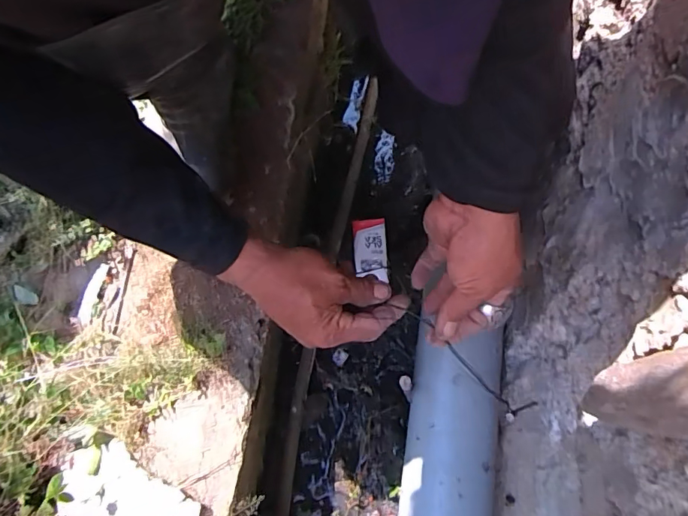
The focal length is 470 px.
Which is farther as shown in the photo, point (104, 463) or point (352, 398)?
point (352, 398)

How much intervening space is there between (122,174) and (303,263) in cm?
14.8

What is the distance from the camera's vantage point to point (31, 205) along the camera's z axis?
0.508 meters

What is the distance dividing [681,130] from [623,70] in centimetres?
9.6

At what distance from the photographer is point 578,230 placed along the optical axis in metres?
0.398

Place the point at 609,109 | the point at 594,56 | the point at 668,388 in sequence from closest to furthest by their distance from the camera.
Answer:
1. the point at 668,388
2. the point at 609,109
3. the point at 594,56

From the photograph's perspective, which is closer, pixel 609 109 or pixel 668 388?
pixel 668 388

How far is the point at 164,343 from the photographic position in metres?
0.508

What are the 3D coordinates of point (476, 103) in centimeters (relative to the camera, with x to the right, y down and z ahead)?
(8.5, -9.9, 30.4)

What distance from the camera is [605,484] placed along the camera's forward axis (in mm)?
345

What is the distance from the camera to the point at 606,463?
1.128ft

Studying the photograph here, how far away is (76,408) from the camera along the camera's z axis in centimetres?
47.0

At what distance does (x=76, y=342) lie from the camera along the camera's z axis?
0.504 meters

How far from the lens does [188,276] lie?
1.736 feet

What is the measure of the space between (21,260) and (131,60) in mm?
313

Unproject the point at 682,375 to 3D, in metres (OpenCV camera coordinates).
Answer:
(0.149, 0.052, 0.210)

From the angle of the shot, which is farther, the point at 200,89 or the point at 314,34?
the point at 314,34

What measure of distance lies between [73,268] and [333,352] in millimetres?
361

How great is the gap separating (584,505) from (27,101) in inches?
19.10

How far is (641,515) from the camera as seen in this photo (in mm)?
302

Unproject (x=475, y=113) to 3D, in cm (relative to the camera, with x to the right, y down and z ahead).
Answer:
(8.5, -9.3, 30.7)

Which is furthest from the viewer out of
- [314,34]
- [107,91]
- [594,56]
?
[314,34]

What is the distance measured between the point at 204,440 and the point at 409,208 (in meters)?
0.467
